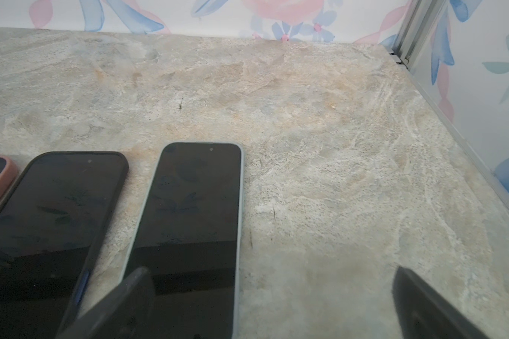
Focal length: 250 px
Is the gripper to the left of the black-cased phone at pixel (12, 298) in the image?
No.
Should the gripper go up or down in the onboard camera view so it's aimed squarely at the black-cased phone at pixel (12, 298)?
down
